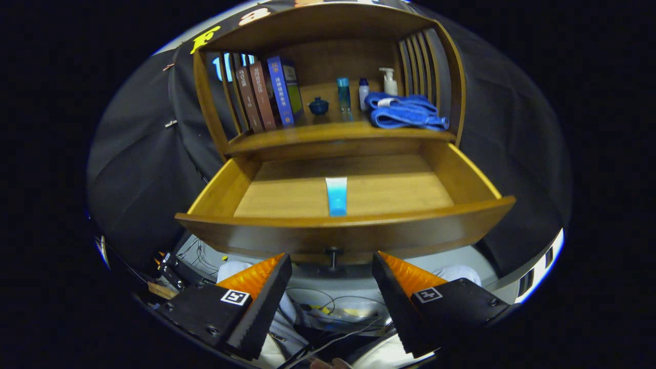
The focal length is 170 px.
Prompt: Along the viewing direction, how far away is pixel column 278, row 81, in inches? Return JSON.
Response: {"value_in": 14.9}

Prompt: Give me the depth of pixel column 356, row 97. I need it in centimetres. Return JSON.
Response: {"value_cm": 57.9}

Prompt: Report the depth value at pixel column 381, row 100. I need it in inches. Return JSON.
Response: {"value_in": 14.5}

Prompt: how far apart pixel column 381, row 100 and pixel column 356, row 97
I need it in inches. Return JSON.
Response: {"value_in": 10.5}

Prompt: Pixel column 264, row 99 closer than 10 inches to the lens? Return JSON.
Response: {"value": false}

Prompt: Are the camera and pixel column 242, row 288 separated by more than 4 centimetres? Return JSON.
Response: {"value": true}

